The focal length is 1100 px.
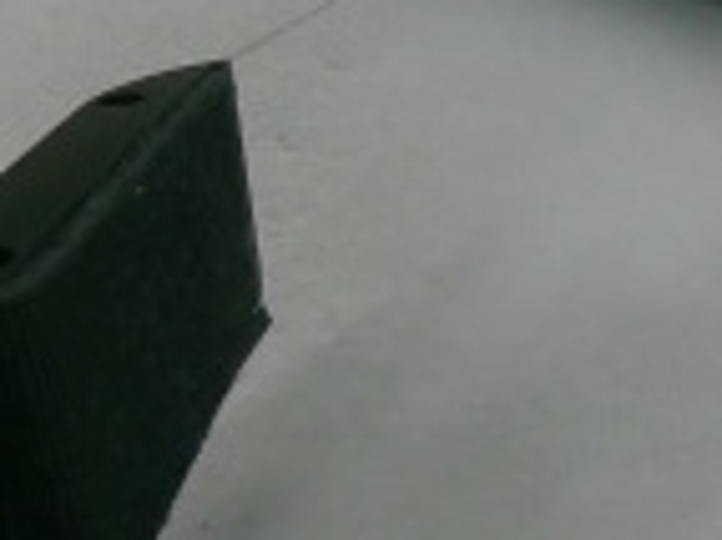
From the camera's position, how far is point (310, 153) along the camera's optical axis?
0.139 metres

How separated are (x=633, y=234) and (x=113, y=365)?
69 millimetres

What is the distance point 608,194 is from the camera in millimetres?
132

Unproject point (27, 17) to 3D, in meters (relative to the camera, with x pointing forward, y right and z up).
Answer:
(0.151, -0.042, 0.033)

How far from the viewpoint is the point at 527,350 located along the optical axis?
125 millimetres

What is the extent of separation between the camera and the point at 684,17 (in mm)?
142

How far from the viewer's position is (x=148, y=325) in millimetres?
89

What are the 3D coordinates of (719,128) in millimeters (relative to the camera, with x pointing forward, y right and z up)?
(134, 46, 18)

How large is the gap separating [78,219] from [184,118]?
0.056ft

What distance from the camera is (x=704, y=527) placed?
115 mm

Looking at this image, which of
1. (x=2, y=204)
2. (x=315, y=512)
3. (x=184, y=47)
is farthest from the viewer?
(x=184, y=47)

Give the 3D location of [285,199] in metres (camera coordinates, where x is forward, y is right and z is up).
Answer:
(0.137, -0.008, 0.009)

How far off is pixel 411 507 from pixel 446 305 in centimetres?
2.4

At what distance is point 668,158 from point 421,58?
3.5 centimetres

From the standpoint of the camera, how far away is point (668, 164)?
5.24 inches

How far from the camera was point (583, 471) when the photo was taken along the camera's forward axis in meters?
0.119

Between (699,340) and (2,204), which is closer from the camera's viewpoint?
(2,204)

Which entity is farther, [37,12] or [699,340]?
[37,12]

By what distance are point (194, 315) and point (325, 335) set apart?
0.110 ft

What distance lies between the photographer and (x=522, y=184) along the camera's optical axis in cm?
13.4

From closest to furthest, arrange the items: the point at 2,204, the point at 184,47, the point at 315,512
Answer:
the point at 2,204 → the point at 315,512 → the point at 184,47

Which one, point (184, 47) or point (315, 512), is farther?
point (184, 47)

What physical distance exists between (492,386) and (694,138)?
0.041 metres
